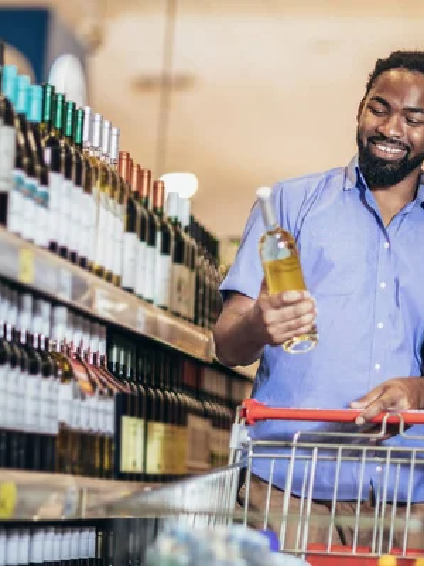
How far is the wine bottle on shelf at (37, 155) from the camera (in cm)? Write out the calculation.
Edge pixels: (37, 84), (39, 245)
True size: about 37.1 cm
Size in the image = sqrt((39 - 37)^2 + (245 - 84)^2) = 161 px
Focal length: about 1250 px
Depth = focal length * true size / size in the image = 1250 * 37.1 / 161 = 288.0 cm
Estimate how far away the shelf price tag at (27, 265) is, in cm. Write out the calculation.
Edge pixels: (26, 248), (26, 283)
True size: about 7.4 cm
Size in the image = 283 - 248 = 35 px
Depth = focal length * true size / size in the image = 1250 * 7.4 / 35 = 264.3 cm
